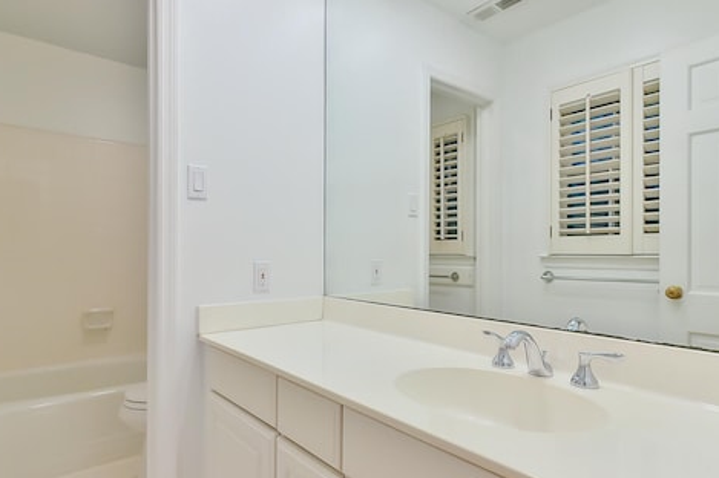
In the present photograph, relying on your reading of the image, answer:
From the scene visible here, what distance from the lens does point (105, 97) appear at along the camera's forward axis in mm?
2635

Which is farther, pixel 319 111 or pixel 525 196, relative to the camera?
pixel 319 111

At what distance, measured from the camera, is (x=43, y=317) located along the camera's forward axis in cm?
240

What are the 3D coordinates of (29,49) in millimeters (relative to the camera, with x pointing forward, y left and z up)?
(2341, 1964, 1126)

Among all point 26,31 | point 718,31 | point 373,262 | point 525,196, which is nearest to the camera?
point 718,31

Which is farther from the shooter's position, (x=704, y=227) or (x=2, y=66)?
(x=2, y=66)

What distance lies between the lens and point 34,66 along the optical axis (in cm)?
237

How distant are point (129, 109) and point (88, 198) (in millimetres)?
674

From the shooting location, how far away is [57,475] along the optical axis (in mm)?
1900

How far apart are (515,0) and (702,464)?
1.21 meters

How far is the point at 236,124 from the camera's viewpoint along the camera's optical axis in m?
1.46

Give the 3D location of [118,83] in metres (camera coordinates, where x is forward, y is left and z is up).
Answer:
(2.69, 1.64, 1.05)

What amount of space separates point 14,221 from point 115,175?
629mm

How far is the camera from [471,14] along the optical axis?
52.2 inches

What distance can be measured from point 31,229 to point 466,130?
2.57m

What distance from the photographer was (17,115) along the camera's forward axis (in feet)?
7.60

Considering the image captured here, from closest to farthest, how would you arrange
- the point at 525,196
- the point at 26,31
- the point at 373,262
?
the point at 525,196 → the point at 373,262 → the point at 26,31

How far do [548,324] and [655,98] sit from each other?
60 centimetres

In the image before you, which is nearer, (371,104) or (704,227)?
(704,227)

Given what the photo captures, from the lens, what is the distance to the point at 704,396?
0.83 m

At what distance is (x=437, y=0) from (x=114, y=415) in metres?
2.46

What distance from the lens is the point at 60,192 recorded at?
2.48 meters

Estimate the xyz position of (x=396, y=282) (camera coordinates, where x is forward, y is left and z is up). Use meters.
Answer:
(1.56, -0.14, -0.17)
